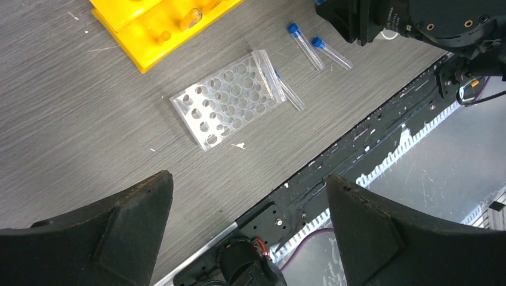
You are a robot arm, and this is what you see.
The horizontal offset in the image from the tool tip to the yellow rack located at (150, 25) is 0.111 m left.
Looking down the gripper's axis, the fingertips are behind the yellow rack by 0.202 m.
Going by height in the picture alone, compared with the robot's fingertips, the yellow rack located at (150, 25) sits higher.
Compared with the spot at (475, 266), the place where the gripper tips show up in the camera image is higher.
